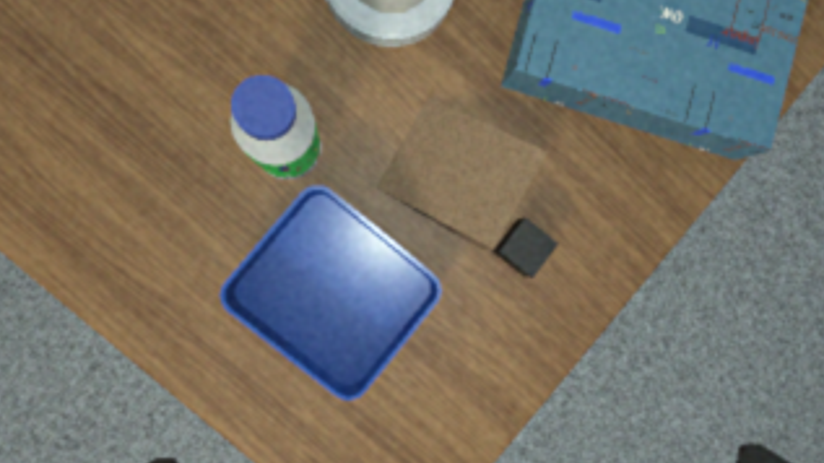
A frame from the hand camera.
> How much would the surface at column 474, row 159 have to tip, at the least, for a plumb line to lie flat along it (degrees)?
64 degrees
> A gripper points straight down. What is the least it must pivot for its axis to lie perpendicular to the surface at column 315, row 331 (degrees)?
0 degrees
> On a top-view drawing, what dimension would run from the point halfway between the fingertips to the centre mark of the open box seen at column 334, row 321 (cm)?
3.3 centimetres
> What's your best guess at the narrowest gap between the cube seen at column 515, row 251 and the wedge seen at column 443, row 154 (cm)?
0.7 centimetres
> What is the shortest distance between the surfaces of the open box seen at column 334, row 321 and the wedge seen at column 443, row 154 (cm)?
2.3 centimetres
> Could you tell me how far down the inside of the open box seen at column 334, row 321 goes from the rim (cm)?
4.1 centimetres
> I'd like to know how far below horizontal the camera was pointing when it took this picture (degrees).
85 degrees
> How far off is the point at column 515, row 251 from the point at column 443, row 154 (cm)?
8.0 centimetres
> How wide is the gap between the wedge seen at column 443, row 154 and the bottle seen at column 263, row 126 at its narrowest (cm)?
4.2 centimetres
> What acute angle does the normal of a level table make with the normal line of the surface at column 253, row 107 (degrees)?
0 degrees
